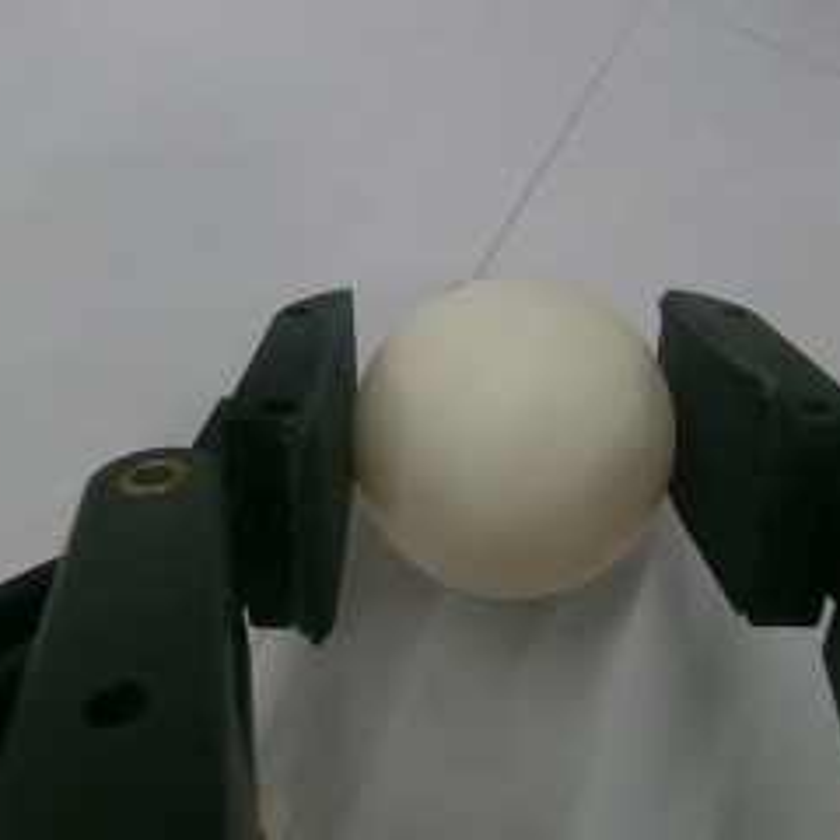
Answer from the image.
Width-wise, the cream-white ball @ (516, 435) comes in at 39 millimeters.
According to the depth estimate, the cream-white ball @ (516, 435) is 84 millimeters from the camera.
